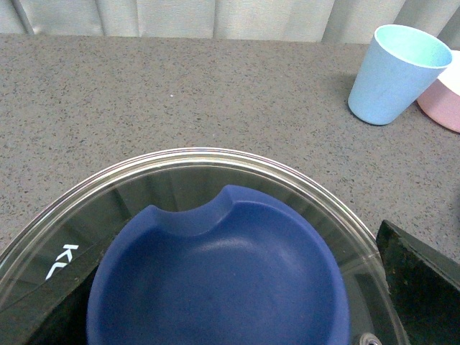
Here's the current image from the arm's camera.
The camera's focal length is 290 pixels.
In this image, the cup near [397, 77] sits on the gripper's right.
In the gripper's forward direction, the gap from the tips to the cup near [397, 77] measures 20.1 cm.
